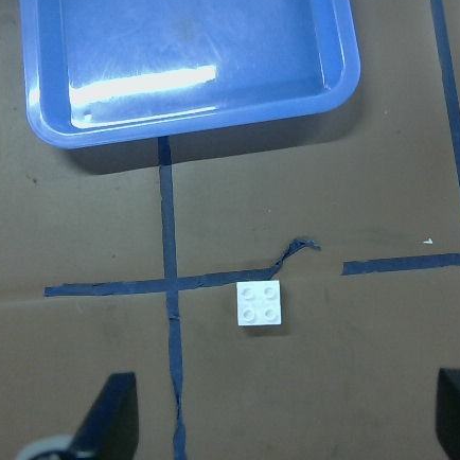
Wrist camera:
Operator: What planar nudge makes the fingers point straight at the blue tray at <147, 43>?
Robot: Left 99 mm / up 166 mm.
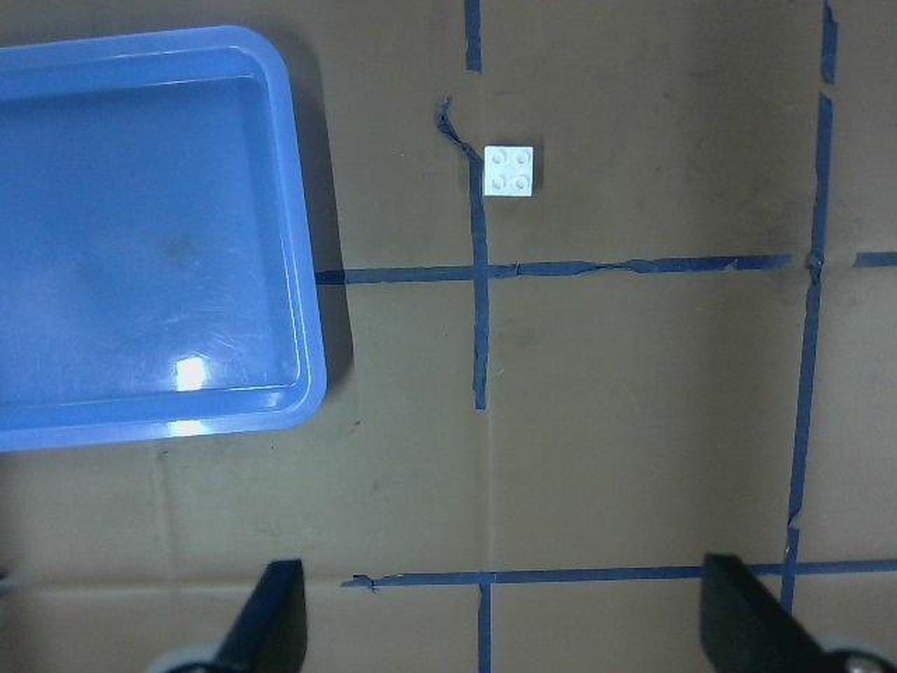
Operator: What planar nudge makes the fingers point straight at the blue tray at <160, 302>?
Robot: Left 221 mm / up 48 mm.
